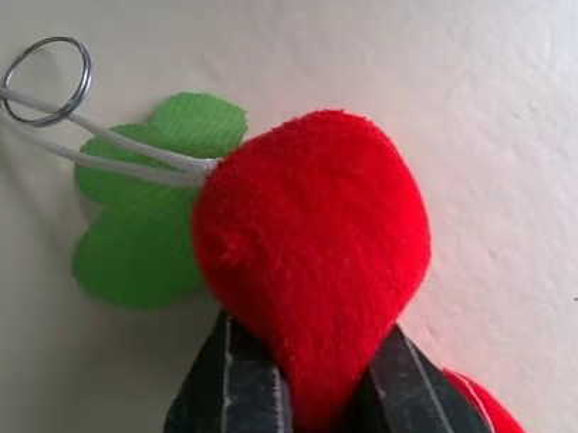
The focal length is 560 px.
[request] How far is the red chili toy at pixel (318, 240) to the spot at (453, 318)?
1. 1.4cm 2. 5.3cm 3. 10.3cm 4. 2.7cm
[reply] 2. 5.3cm
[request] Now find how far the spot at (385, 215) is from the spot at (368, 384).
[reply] 2.2cm
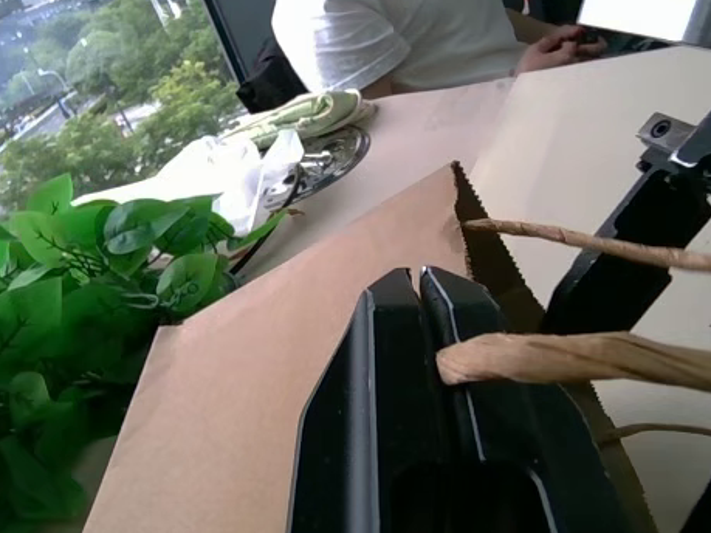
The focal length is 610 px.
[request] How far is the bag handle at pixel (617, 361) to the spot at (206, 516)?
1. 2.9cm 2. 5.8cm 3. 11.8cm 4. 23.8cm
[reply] 3. 11.8cm
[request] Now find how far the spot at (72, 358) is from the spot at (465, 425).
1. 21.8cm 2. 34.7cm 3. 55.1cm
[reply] 2. 34.7cm
